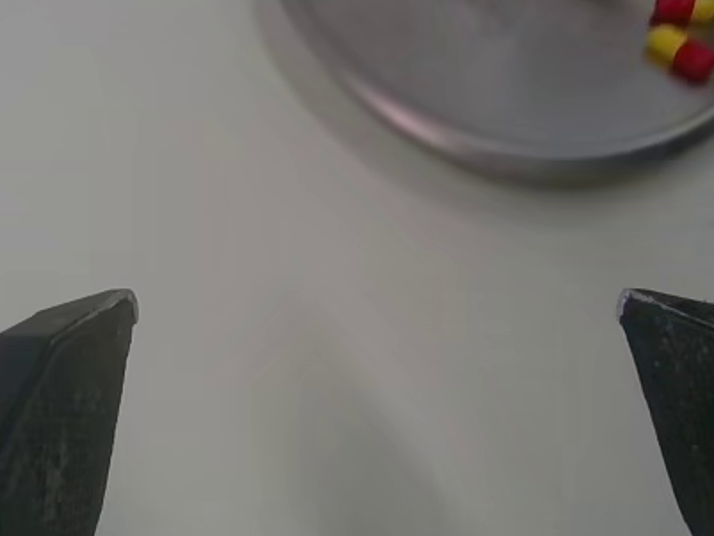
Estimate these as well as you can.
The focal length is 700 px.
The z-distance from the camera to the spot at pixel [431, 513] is 166 mm.
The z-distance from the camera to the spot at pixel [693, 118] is 193 mm.
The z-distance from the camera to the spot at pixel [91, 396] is 80 mm.
